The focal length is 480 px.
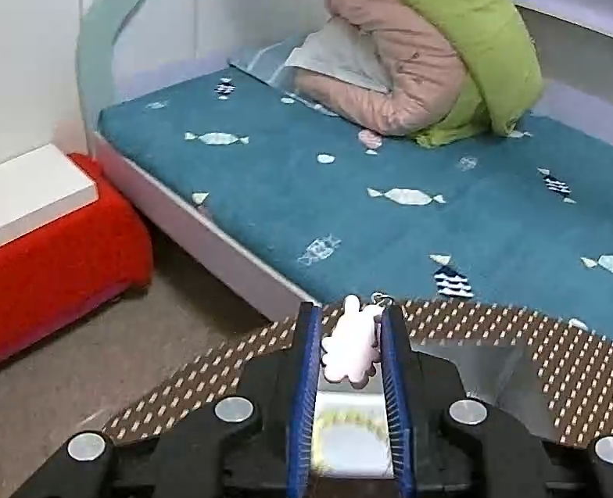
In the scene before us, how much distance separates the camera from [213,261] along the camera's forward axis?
3.418 ft

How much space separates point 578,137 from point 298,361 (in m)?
1.622

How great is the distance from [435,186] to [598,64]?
80.4cm

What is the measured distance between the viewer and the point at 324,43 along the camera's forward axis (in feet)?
4.356

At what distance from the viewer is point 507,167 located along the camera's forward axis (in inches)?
47.10

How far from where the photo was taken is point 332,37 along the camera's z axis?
1.318 meters

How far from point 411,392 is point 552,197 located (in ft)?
3.882

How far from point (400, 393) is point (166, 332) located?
4.057 feet

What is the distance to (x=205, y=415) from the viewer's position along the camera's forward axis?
81mm

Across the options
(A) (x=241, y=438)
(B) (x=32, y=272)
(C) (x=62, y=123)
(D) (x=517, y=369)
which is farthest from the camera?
(C) (x=62, y=123)

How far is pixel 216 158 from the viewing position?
113.5cm

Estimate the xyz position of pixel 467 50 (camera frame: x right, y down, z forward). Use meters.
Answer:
(0.417, -0.513, 1.121)

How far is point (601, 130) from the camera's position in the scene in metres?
1.376

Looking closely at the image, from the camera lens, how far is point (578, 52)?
1.308 metres

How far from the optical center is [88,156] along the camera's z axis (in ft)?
4.384

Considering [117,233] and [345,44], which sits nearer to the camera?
[117,233]

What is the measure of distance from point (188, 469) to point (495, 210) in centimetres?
107.3

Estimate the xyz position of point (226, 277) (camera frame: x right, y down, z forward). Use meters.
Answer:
(-0.173, 0.062, 1.028)

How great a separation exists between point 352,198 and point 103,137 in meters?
0.730

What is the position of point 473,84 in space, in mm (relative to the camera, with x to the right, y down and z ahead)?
(440, -434, 1163)

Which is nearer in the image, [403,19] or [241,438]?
[241,438]

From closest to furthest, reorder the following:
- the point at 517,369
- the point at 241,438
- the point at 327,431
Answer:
the point at 241,438
the point at 517,369
the point at 327,431
